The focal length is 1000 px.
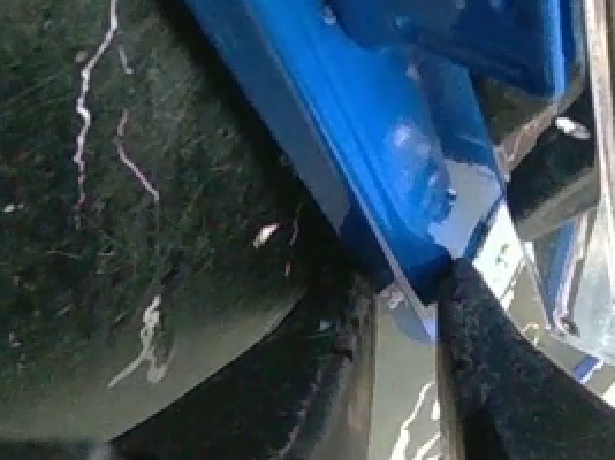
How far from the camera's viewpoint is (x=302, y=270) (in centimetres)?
14.0

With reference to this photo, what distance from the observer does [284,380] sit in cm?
9.6

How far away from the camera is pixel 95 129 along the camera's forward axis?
9.1 cm

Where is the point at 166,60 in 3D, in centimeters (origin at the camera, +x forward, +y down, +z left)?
(9.2, -1.6, 1.3)

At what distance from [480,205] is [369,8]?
0.201 ft

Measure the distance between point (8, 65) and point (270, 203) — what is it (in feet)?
0.158

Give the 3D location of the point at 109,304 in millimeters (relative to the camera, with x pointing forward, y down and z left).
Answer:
(109, 8, 21)

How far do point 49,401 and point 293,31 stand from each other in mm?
50

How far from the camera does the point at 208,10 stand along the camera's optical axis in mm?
85

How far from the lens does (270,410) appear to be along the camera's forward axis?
8.8 centimetres

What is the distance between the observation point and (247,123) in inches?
4.24

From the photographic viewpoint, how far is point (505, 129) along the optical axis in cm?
13.7

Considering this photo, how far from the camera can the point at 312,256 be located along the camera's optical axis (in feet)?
0.457

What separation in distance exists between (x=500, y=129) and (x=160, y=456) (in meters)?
0.077

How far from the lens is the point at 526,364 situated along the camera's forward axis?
9.8cm

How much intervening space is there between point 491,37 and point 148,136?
0.113 feet

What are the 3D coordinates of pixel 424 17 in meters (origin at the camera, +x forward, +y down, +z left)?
(0.085, -0.018, -0.010)
